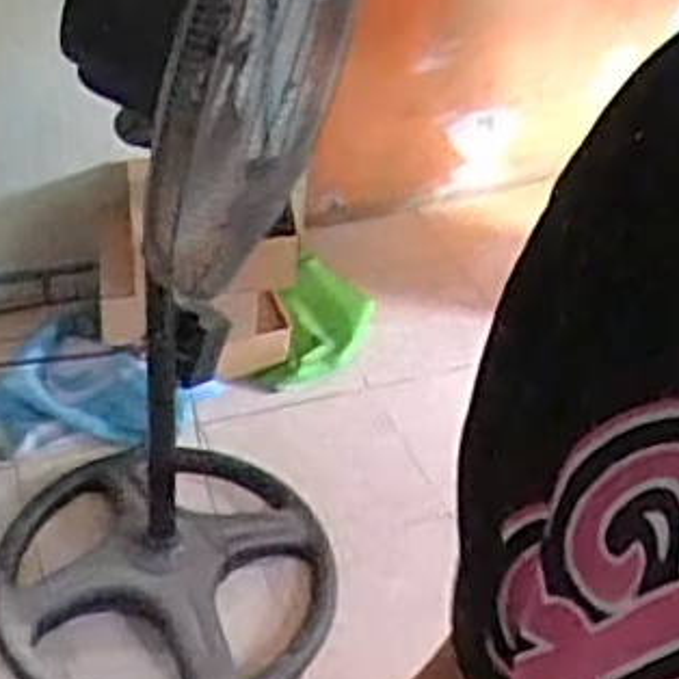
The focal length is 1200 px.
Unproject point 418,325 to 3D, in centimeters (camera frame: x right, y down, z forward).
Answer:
(14.0, -2.5, 216.4)

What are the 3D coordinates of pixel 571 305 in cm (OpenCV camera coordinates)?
(6.3, -0.9, 33.4)

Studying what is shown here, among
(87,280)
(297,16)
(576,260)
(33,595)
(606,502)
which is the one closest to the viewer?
(606,502)

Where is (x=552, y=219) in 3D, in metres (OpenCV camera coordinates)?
(0.056, -0.031, 0.318)

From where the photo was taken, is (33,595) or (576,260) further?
(33,595)

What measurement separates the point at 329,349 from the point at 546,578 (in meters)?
1.756

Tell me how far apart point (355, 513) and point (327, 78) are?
783 mm

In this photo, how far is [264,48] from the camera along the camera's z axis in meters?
1.160

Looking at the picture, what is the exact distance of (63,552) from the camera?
5.454 ft

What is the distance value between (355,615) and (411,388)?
1.537 feet

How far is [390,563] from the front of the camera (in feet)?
5.841

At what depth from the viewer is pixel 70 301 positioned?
7.249 ft

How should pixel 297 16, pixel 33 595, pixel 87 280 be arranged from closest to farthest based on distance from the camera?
pixel 297 16, pixel 33 595, pixel 87 280

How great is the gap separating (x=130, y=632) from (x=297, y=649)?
0.226 meters

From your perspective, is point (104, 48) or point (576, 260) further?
point (104, 48)

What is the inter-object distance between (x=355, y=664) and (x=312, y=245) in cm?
87.8

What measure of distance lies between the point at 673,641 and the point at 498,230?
225.7 cm

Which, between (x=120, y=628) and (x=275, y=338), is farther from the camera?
(x=275, y=338)

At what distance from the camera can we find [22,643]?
1568 millimetres

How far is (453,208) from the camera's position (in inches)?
95.91

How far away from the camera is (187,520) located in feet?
5.670

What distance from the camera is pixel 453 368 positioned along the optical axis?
83.12 inches

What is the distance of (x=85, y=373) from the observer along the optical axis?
189.8 centimetres
